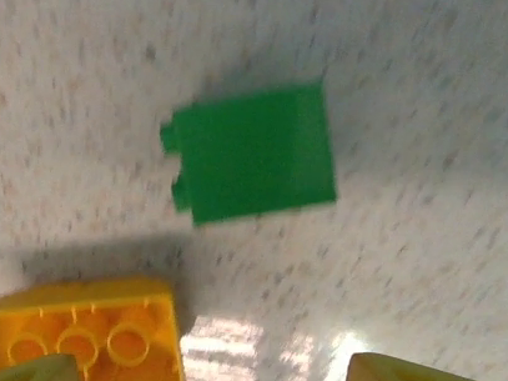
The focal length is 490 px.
**Question:** Moving the small green plastic studded brick at [252, 153] toward the yellow plastic brick at [76, 336]: up or down, as seen in the picture?
A) down
B) up
**Answer:** A

**Question:** State which side of the image the yellow plastic brick at [76, 336] should be moved toward to align with the gripper.
A) right
B) left
**Answer:** A

**Question:** which way should the gripper go, right or left, to give the small green plastic studded brick at [252, 153] more room?
A) right
B) left
**Answer:** B

**Question:** If the camera-carrying gripper advances 84 millimeters, do the fingertips travel past the point even with the small green plastic studded brick at [252, 153]?
A) No
B) Yes
**Answer:** B

